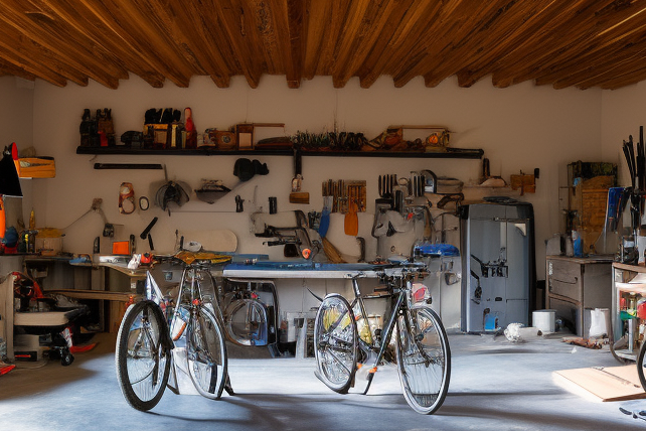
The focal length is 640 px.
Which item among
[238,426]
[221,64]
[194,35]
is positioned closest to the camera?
[238,426]

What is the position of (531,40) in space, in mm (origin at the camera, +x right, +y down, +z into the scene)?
(1894, -1582, 5850)

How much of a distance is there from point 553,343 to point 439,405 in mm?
3241

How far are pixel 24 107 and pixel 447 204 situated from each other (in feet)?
17.1

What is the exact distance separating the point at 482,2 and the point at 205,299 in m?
3.00

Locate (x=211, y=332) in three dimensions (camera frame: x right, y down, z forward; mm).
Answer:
(-772, 815, 4472)

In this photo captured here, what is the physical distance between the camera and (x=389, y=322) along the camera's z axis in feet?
13.5

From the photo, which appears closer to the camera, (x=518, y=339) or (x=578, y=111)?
(x=518, y=339)

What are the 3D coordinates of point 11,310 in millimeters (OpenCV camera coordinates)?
(-2689, 822, 5591)

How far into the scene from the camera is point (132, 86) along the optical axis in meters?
8.00

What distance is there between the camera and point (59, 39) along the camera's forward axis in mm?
5773

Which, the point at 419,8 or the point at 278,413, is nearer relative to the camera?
the point at 278,413

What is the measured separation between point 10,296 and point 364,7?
3.83m

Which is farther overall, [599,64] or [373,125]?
[373,125]

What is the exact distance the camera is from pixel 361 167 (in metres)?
7.94

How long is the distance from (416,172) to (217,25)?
11.0 feet

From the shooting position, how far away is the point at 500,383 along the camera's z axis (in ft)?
16.3

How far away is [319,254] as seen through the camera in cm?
782

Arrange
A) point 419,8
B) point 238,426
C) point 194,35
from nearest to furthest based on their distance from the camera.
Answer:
point 238,426 → point 419,8 → point 194,35

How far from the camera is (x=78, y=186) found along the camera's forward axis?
7963 mm

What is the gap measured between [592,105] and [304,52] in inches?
155

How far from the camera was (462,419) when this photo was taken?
3955 millimetres

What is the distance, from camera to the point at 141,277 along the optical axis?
5.45m
